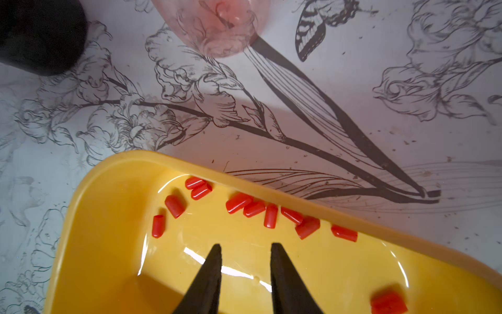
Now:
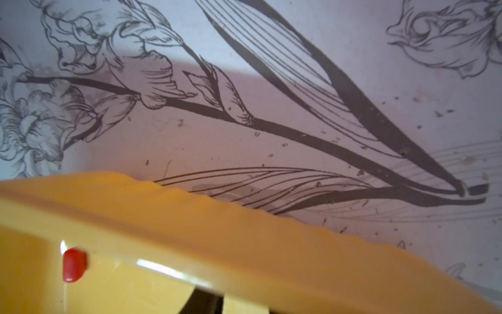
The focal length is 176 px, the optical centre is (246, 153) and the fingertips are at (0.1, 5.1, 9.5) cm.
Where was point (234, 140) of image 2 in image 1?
[272, 150]
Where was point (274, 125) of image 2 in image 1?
[298, 143]
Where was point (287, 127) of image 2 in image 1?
[307, 144]
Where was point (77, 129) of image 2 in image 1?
[168, 137]
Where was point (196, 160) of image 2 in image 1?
[246, 162]
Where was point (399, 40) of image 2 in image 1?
[380, 96]
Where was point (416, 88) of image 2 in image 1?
[391, 125]
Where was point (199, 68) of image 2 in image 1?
[252, 104]
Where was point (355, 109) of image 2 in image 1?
[352, 136]
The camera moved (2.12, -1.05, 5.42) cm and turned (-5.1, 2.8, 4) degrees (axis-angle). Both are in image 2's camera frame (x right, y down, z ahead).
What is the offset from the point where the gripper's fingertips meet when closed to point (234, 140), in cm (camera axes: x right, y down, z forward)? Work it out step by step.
Match in image 1: (272, 150)
Lens distortion: small
Without the rotation = (272, 150) rotated by (5.1, -2.8, -4) degrees = (263, 133)
Shift in x = 263 - 234 = 29 px
Pixels from centre = 263 - 246 = 17 px
Depth = (focal length * move right - pixels from centre * move ahead) / shift = (176 * 2.12 - 17 * 5.42) / 29 = (373.12 - 92.14) / 29 = 280.98 / 29 = 9.7 cm
Right of the camera = (x - centre x) * depth / focal length = (234 - 246) * 9.7 / 176 = -0.7 cm
Down from the camera = (y - centre y) * depth / focal length = (140 - 153) * 9.7 / 176 = -0.7 cm
Offset = (right, down, depth) - fingertips = (-0.7, -0.7, 9.7) - (0.1, 5.1, 9.5) = (-0.8, -5.8, 0.2) cm
Between the fingers? no
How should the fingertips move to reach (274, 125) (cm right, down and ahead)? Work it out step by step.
Match in image 1: (298, 143)
Lens distortion: small
Without the rotation = (298, 143) rotated by (5.1, -2.8, -4) degrees = (288, 124)
Shift in x = 288 - 274 = 14 px
Pixels from centre = 288 - 246 = 42 px
Depth = (focal length * move right - pixels from centre * move ahead) / shift = (176 * 2.12 - 42 * 5.42) / 14 = (373.12 - 227.64) / 14 = 145.48 / 14 = 10.4 cm
Right of the camera ~ 1.6 cm
Down from the camera ~ -1.5 cm
Offset = (right, down, depth) - fingertips = (1.6, -1.5, 10.4) - (0.1, 5.1, 9.5) = (1.5, -6.6, 0.9) cm
Between the fingers? no
